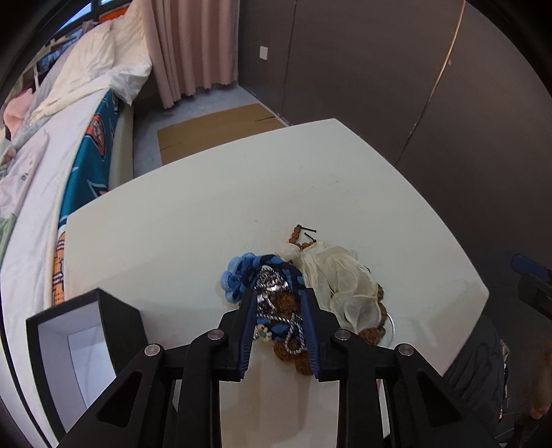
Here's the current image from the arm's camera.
The spot at (x=256, y=266) to the spot at (x=302, y=96), how far, in mm? Roughly is fine. Format: JSON
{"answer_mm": 1012}
What is the direct line distance between the spot at (x=314, y=247) and the spot at (x=174, y=308), in mm? Roughly is fine. Format: JSON
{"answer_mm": 120}
Depth ordering question: the spot at (x=256, y=266) in front of the spot at (x=302, y=96) relative to the camera? Format: JSON
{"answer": true}
